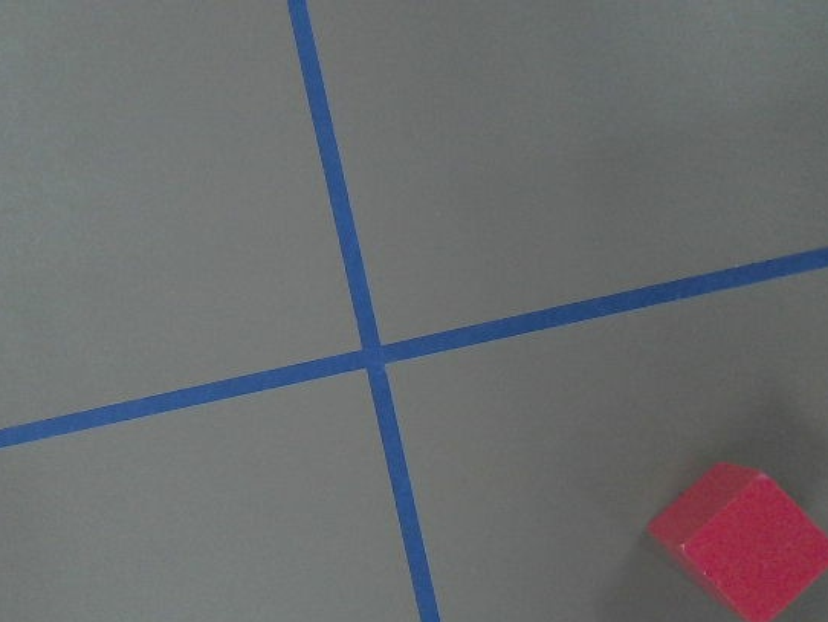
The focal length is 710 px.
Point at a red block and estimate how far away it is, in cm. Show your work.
Pixel: (735, 531)
Edge pixels: (700, 583), (787, 496)
Apparent size = √((787 - 700)² + (583 - 496)²) = 123 px
True size ≈ 5.3 cm
Distance from the camera = focal length · true size / apparent size = 710 · 5.3 / 123 = 30.6 cm
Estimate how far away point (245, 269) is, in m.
0.376
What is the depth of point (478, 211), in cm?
36.8
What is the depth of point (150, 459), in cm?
37.8
